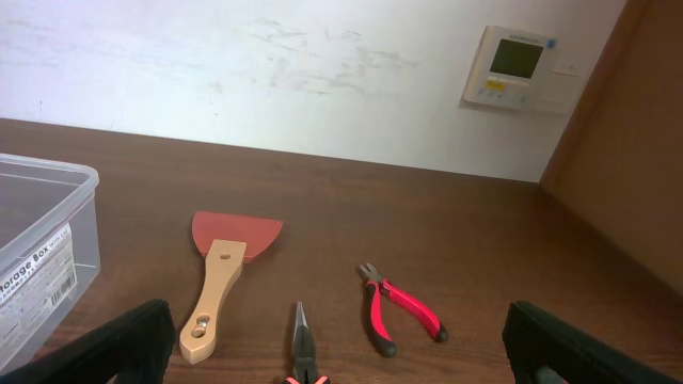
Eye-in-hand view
The camera sees the wooden handle at <219, 278> at a depth of 31.3 cm.
To bring the tool in line with the wooden handle at <219, 278>, nudge it left.
